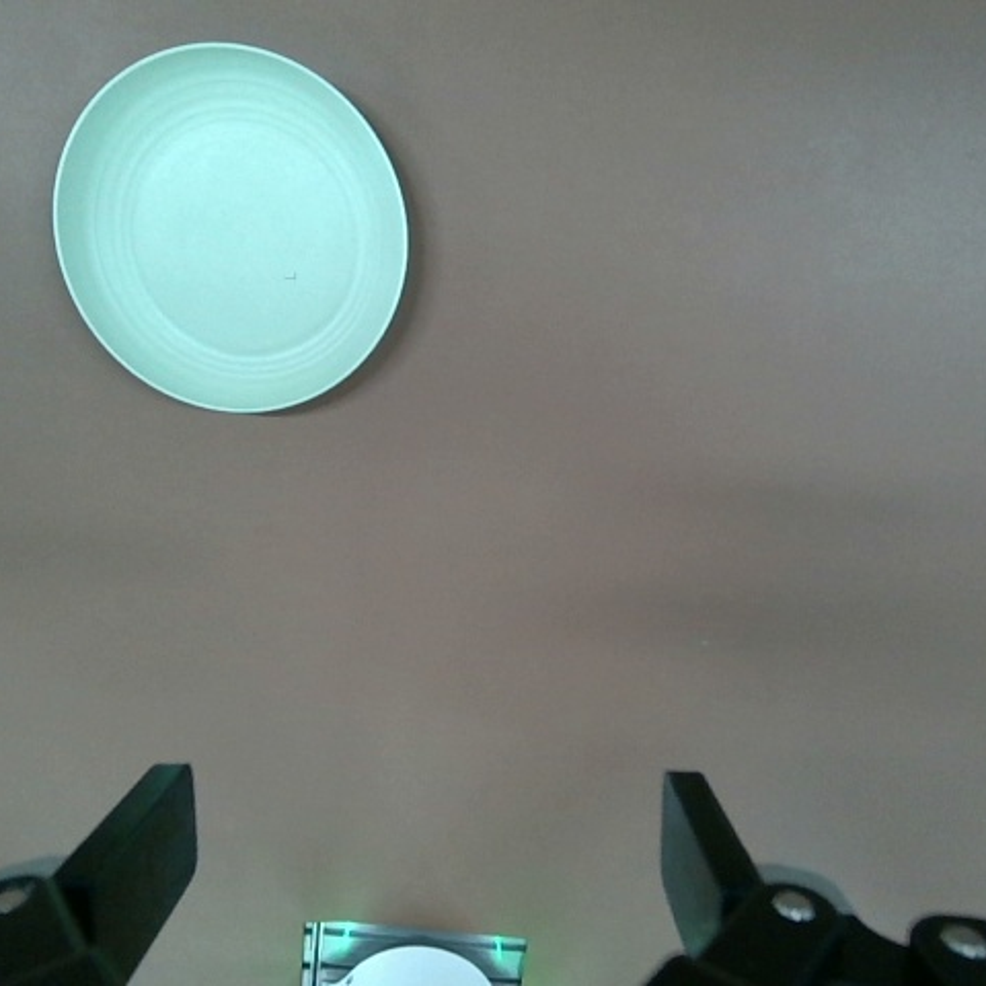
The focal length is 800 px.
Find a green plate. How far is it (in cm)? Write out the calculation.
Location: (233, 231)
Endpoints: (98, 95), (362, 359)
Size in pixels = sqrt((362 - 98)^2 + (359 - 95)^2) = 373 px
True size ≈ 22.6 cm
Depth = focal length * true size / size in pixels = 800 * 22.6 / 373 = 48.5 cm
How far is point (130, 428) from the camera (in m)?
0.562
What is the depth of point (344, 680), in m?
0.611
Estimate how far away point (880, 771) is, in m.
0.626
